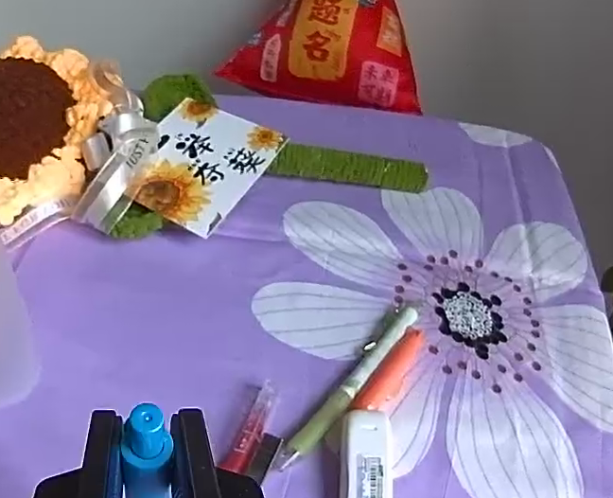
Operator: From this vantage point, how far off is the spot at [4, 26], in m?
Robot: approximately 0.663 m
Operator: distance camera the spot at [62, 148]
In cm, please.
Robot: approximately 38.9 cm
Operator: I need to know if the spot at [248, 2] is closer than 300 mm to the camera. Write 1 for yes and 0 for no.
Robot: 0
